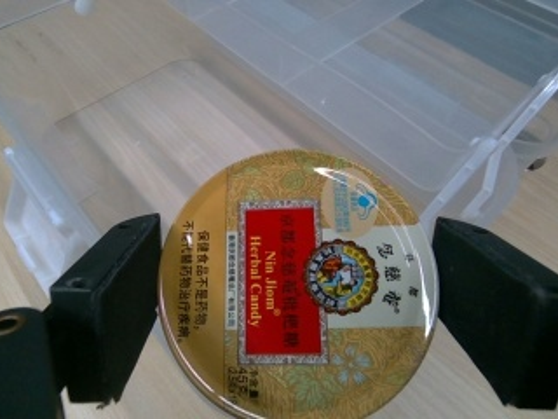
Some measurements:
[request] How far are the spot at (356, 178) and the spot at (319, 194) from each other? [cm]
[reply] 1.0cm
[request] Need depth of the spot at (328, 395) from the camera. [cm]
[reply] 7.9cm
[request] depth check: the spot at (84, 206) vs the spot at (319, 194), which is farther
[reply] The spot at (84, 206)
[request] Where along the depth axis is the spot at (286, 199), counting from the camera? [cm]
[reply] 9.2cm
[request] What's the depth to the spot at (314, 372)? [cm]
[reply] 8.1cm
[request] From this vantage point, how far off is the spot at (356, 178)? [cm]
[reply] 9.4cm
